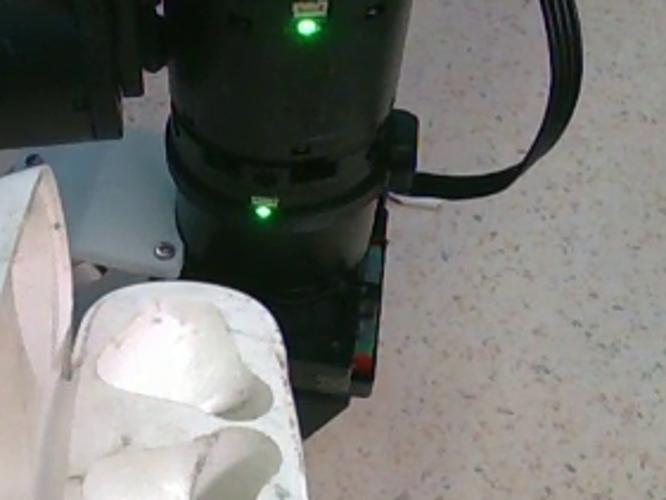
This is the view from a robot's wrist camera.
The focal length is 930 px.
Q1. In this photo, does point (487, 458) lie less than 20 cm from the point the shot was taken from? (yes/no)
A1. No

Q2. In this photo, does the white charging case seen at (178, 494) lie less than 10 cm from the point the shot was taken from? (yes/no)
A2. Yes

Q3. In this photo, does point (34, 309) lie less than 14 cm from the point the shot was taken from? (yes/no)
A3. Yes

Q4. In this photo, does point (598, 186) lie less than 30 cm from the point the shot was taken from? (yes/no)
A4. No

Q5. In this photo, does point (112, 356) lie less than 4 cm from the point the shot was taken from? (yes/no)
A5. No

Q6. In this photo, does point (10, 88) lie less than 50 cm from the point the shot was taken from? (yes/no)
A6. Yes

